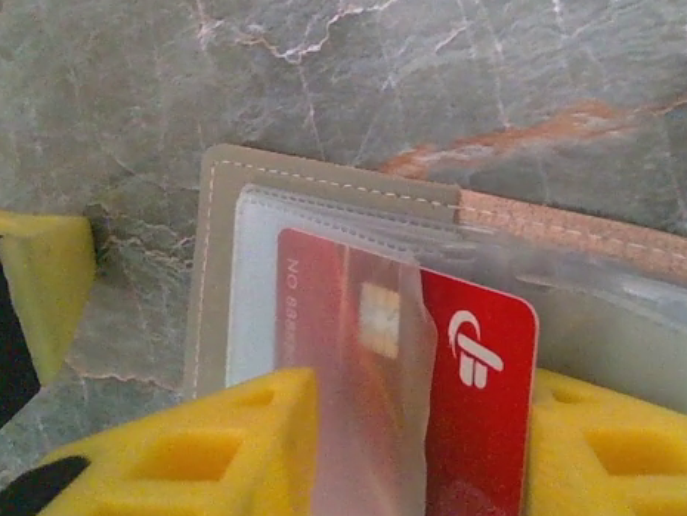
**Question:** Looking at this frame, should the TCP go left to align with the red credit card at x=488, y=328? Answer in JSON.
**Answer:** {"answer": false}

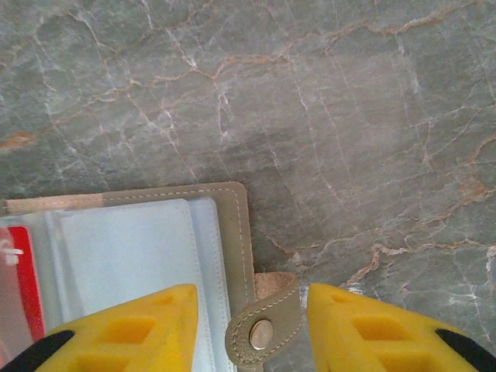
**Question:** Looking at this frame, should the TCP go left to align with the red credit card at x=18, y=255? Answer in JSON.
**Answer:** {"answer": true}

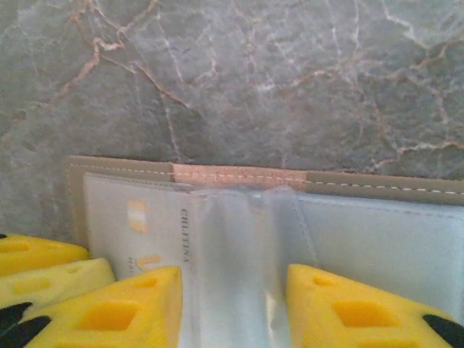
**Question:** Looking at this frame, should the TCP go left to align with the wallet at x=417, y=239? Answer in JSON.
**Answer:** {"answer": false}

